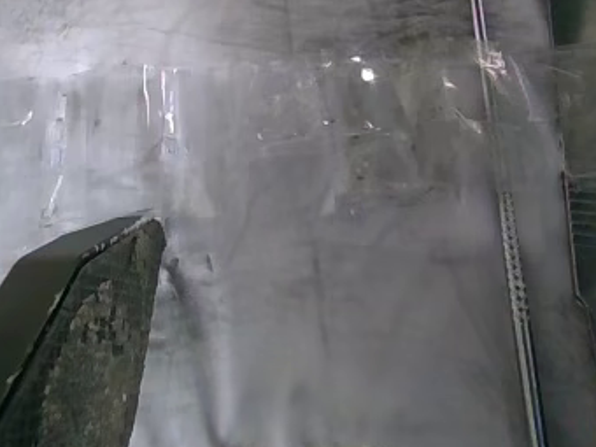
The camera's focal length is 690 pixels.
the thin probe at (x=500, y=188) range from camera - 110 mm
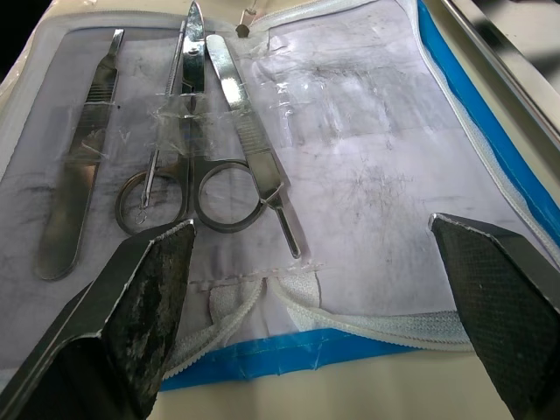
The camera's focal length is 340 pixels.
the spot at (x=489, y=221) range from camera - 109 mm
